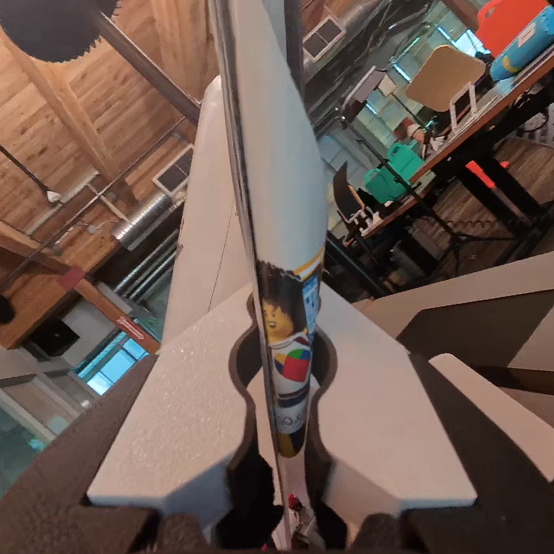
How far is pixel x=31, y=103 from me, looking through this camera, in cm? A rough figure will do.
about 347 cm

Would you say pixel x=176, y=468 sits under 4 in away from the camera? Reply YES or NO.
YES

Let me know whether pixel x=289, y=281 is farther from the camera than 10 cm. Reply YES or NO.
NO

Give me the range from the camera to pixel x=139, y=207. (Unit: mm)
about 4949 mm

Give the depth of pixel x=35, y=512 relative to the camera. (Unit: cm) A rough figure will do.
about 6 cm

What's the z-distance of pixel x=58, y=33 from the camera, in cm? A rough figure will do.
about 120 cm

